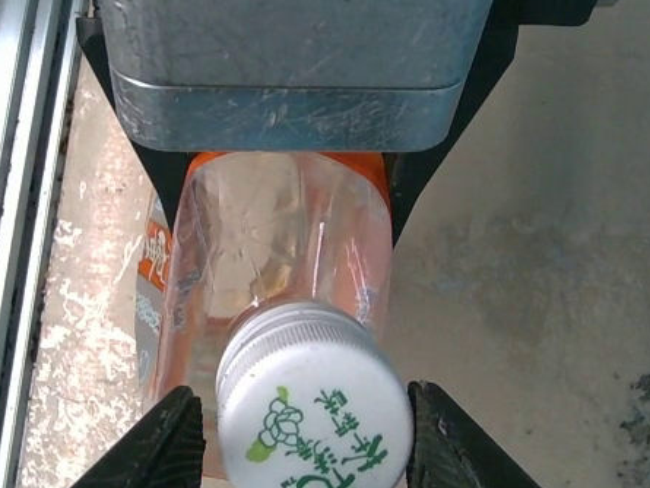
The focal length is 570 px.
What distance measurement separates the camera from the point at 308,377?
8.4cm

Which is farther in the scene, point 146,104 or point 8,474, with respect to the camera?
point 8,474

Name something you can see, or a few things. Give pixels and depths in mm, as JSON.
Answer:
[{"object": "white cap", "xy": [311, 420], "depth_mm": 85}]

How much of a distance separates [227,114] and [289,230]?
0.254 feet

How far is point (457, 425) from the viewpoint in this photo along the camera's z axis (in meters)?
0.077

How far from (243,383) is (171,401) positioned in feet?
0.036

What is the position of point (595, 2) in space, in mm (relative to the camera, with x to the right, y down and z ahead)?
(33, -29, 69)

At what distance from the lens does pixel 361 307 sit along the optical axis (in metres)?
0.155

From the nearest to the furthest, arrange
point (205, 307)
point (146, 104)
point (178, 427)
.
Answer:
point (146, 104) → point (178, 427) → point (205, 307)

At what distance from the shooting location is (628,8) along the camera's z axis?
15.31 inches

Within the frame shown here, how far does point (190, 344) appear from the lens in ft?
0.459

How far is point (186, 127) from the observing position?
6.3 cm

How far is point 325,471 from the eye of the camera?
0.087 metres

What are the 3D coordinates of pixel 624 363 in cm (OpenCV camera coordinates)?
(18.5, 7.4, 36.6)

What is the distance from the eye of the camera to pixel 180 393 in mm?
87

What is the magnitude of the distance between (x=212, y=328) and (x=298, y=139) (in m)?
0.083

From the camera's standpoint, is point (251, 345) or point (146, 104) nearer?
point (146, 104)

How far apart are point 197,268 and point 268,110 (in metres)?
0.081
